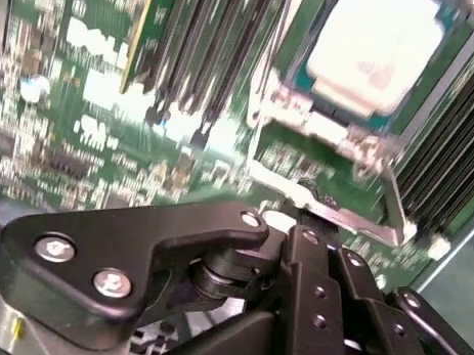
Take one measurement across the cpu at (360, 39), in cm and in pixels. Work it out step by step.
Real size ≈ 4.3 cm
Edges: (327, 22), (422, 72)
Size in pixels = sqrt((422 - 327)^2 + (72 - 22)^2) = 107 px
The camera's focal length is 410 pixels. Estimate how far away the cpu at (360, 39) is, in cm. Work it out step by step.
Distance from the camera = focal length * real size / size in pixels = 410 * 4.3 / 107 = 16.5 cm
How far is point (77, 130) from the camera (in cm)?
18.6
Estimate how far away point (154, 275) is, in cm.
9.6
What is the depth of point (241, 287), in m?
0.113
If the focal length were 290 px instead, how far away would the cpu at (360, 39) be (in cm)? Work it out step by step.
Distance from the camera = focal length * real size / size in pixels = 290 * 4.3 / 107 = 11.7 cm
